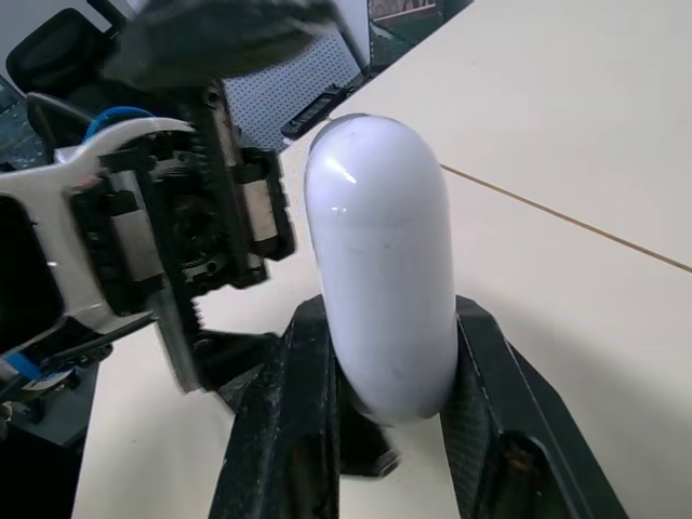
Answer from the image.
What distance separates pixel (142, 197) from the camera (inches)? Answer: 4.6 in.
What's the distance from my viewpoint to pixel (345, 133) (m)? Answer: 0.063 m.
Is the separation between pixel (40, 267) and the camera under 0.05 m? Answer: No.
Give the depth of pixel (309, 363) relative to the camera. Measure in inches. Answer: 2.6 in.
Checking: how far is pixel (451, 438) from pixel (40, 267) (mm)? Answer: 112 mm.
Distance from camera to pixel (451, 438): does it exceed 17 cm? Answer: No.
